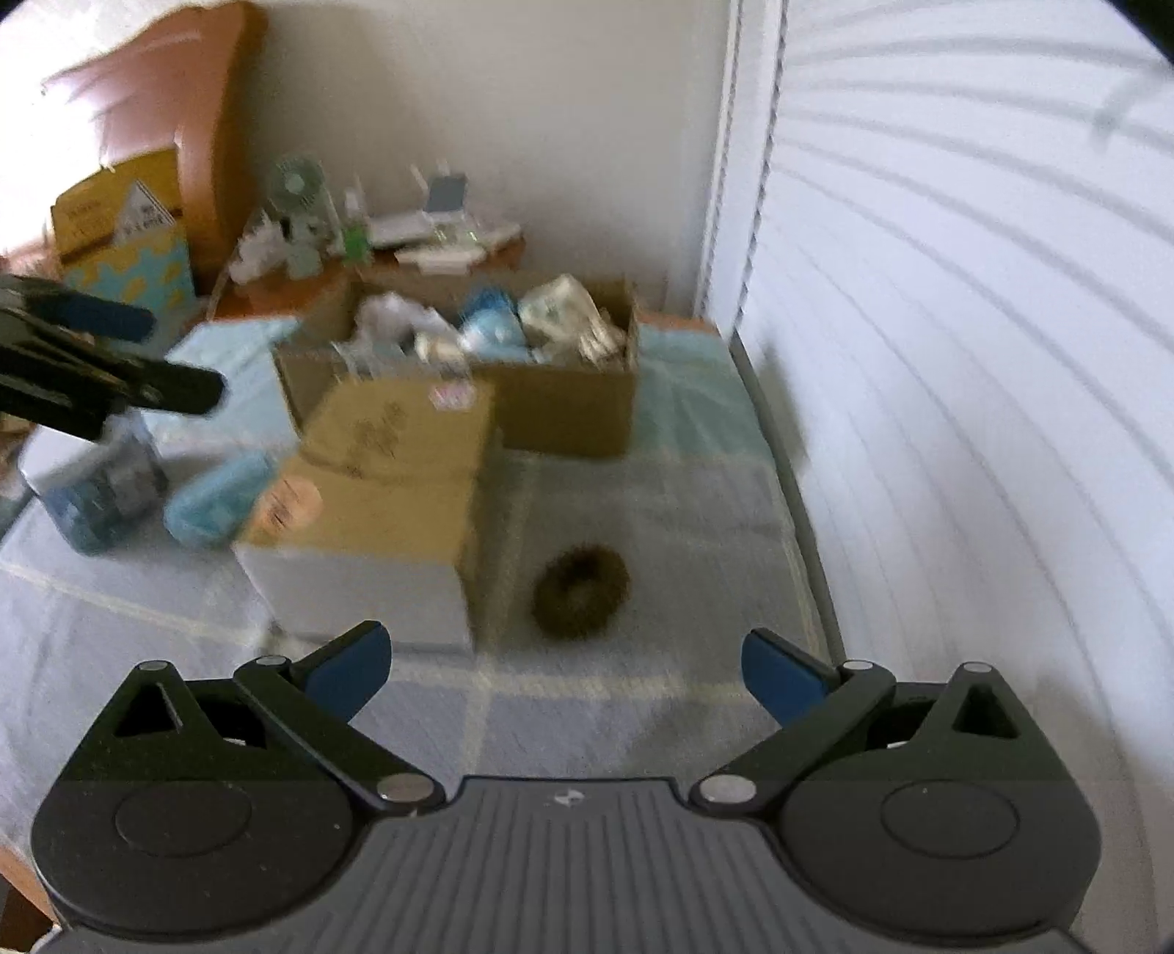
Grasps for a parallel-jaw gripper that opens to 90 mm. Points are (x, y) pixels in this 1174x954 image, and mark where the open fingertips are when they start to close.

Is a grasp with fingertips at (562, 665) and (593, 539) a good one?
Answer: Yes

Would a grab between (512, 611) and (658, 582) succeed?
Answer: No

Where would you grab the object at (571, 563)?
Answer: [[586, 662], [587, 541]]

